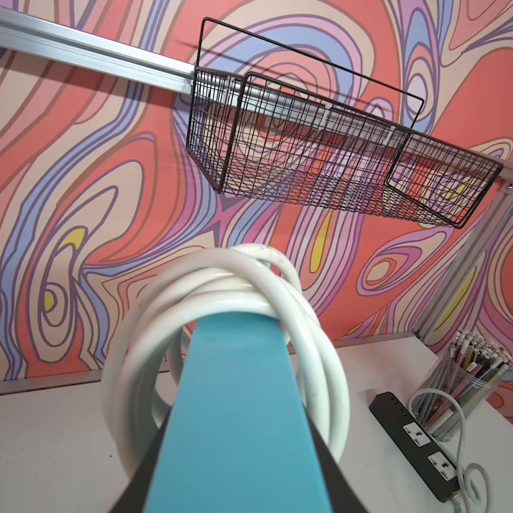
Q1. Before the grasp: does the black power strip at pixel (412, 443) fit within a 4 in grip aperture? Answer in JSON.
A1. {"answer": true}

Q2. How far does the camera sit from the blue power strip at pixel (239, 400)? Use inches. Answer in JSON.
A2. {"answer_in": 2.8}

